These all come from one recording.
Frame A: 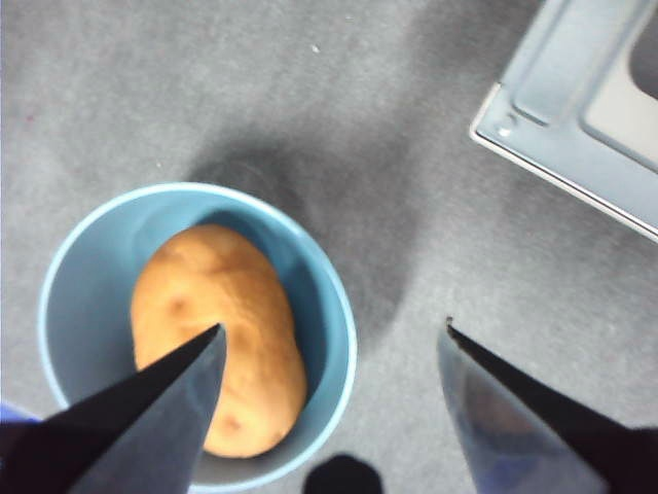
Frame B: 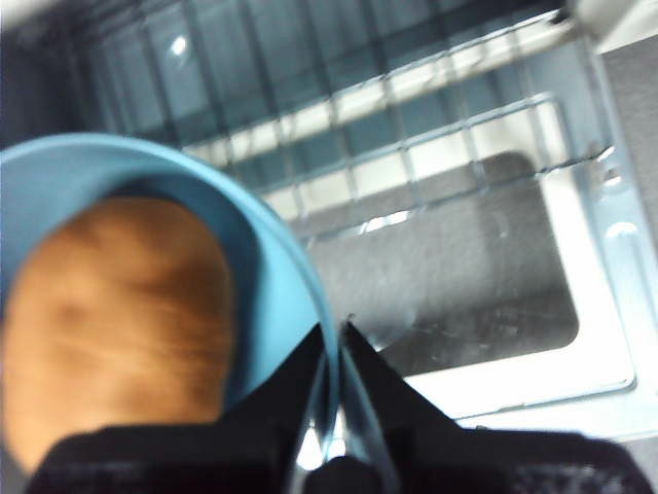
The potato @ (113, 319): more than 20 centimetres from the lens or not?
No

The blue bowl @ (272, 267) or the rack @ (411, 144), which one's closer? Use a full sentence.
Depth-wise, of the rack @ (411, 144) and the blue bowl @ (272, 267), the nearer is the blue bowl.

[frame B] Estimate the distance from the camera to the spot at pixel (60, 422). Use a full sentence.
The range from the camera to the spot at pixel (60, 422) is 11.9 centimetres.

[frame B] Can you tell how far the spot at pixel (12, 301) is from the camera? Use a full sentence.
The camera sees the spot at pixel (12, 301) at a depth of 14.2 centimetres.

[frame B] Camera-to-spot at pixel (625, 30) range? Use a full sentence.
In camera coordinates, the spot at pixel (625, 30) has a depth of 18.2 centimetres.

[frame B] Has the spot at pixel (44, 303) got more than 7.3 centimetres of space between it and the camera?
Yes

